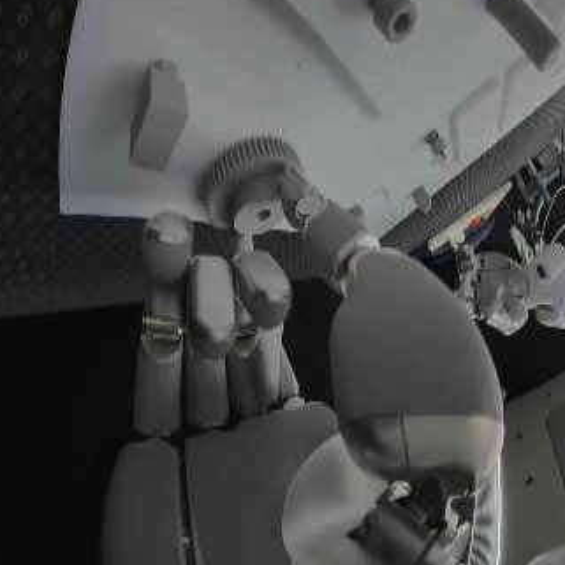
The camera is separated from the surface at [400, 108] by 12 centimetres.
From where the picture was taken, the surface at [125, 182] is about 10 centimetres away.
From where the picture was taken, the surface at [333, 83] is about 10 centimetres away.
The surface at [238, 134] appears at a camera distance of 11 centimetres.
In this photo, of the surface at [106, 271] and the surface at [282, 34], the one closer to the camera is the surface at [282, 34].
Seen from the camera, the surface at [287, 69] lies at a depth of 9 centimetres.
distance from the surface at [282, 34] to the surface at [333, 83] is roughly 4 centimetres
